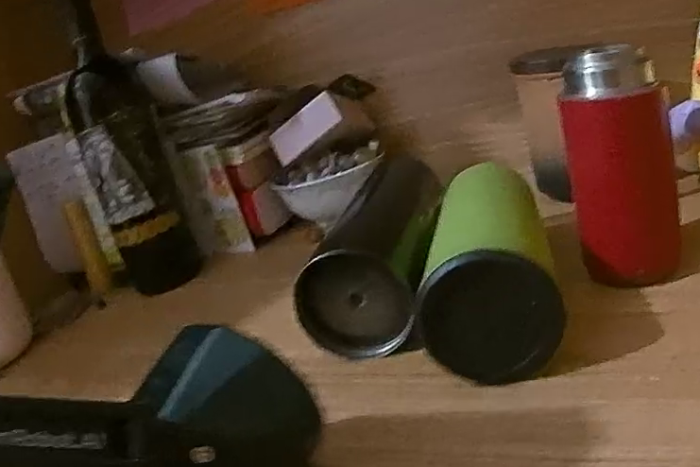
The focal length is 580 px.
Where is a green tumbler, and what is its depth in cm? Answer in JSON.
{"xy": [487, 300], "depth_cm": 24.6}
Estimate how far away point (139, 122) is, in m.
0.447
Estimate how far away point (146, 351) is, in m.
0.399
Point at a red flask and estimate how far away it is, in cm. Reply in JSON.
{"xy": [619, 146], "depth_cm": 27.1}
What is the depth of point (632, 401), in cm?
23.0
